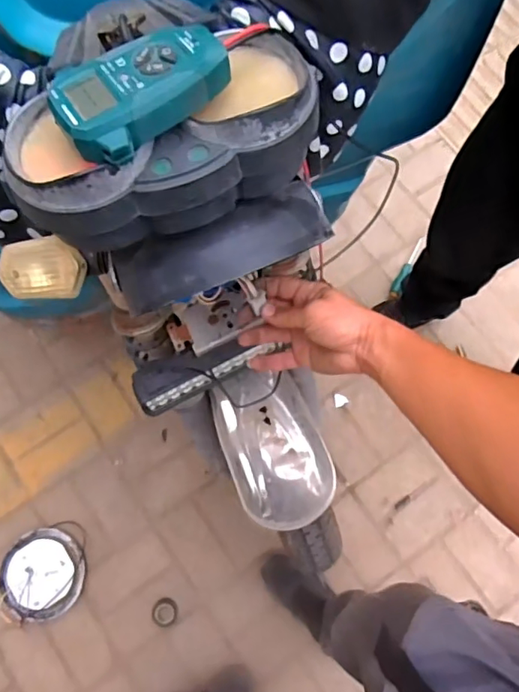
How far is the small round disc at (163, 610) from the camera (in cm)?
116.7
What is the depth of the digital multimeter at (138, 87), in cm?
32.4
